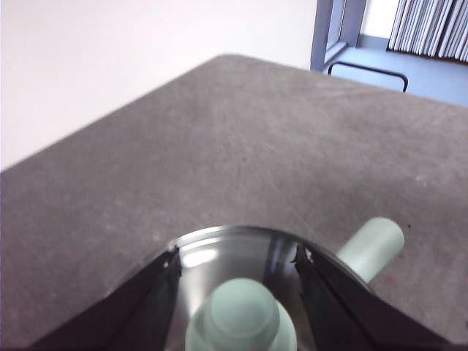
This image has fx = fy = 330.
fingertips to the knob at (241, 318) under 0.068 m? Write 1 for yes and 0 for no.
1
